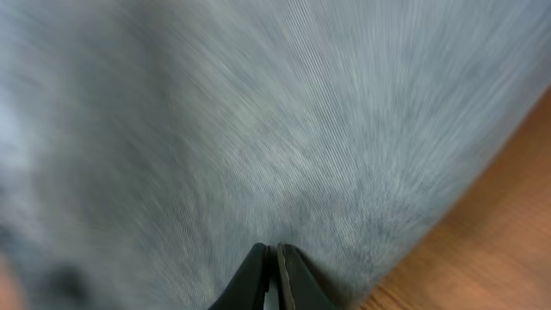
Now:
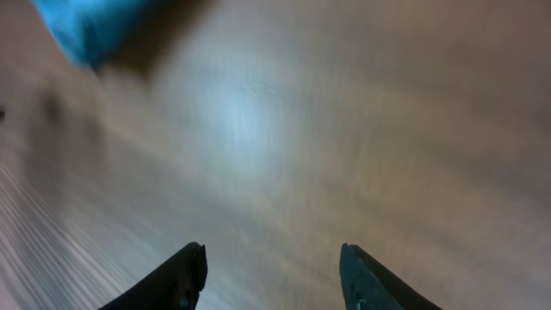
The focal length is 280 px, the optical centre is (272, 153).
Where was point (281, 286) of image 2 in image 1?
out of view
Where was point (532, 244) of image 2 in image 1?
out of view
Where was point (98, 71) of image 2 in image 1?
out of view
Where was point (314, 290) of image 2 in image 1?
out of view
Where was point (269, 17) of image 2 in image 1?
out of view
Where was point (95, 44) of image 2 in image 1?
out of view
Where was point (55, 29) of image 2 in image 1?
out of view
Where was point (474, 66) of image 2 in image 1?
out of view
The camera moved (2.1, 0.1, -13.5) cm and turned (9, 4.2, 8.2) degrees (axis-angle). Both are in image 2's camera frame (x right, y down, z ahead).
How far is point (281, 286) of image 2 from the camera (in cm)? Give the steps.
In image 1: out of view, so can't triangulate
Estimated depth ≈ 23.7 cm
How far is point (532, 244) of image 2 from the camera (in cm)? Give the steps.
In image 1: out of view, so can't triangulate
Estimated depth ≈ 18.6 cm
